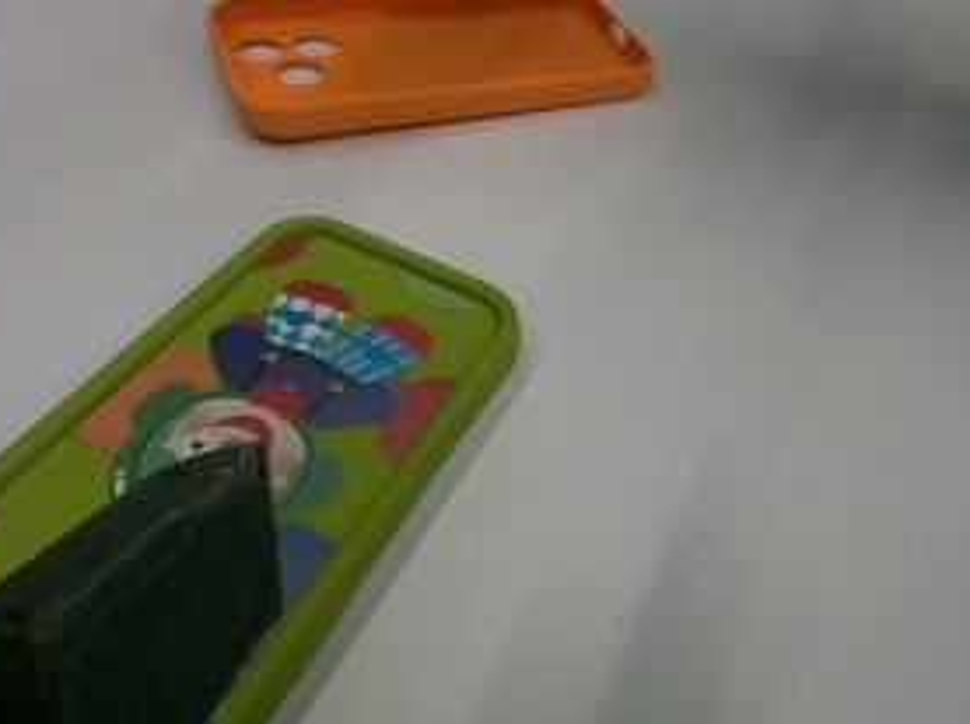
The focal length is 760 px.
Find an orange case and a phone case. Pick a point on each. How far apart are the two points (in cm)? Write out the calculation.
Orange case: pixel (341, 64), depth ≈ 27.5 cm
Phone case: pixel (337, 351), depth ≈ 18.2 cm
Gap in the image plane ≈ 11.7 cm
Depth gap = 27.5 − 18.2 = 9.3 cm
Total distance = √(gap in the image plane² + depth gap²) = √(11.7² + 9.3²) = 14.9 cm
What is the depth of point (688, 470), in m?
0.189
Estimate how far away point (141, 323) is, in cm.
19.3
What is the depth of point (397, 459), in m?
0.167
